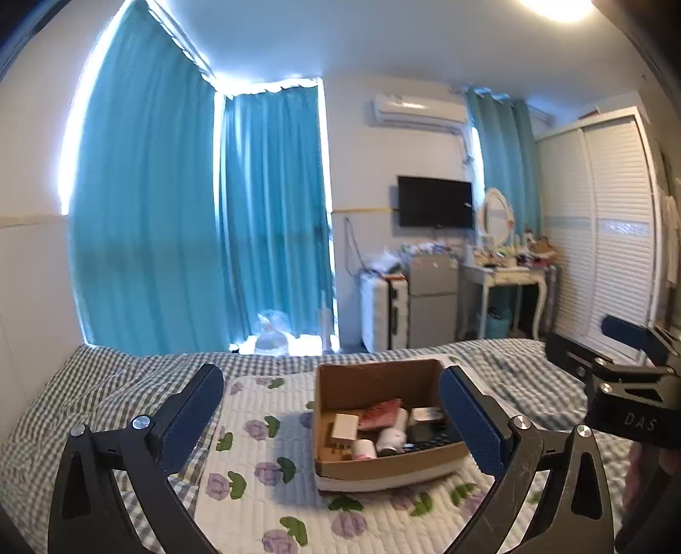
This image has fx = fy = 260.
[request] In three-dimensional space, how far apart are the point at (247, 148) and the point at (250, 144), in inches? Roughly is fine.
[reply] 2 inches
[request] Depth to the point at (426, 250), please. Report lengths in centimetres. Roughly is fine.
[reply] 186 centimetres
